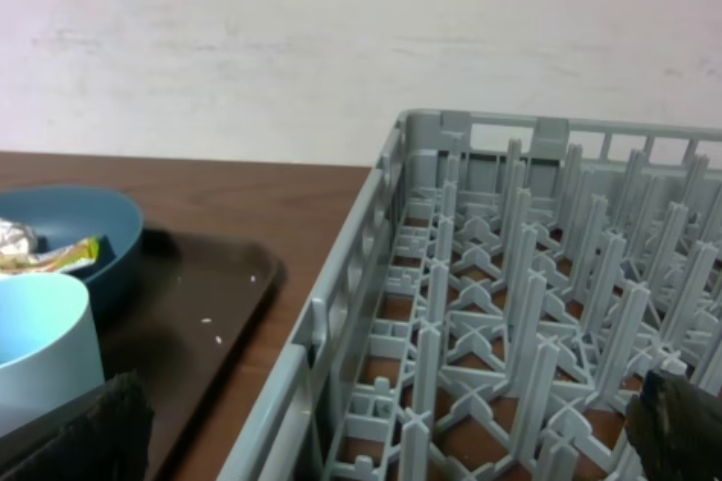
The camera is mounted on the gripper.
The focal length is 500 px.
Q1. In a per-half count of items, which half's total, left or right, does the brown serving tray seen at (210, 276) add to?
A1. left

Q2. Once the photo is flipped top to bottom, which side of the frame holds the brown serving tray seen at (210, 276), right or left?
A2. left

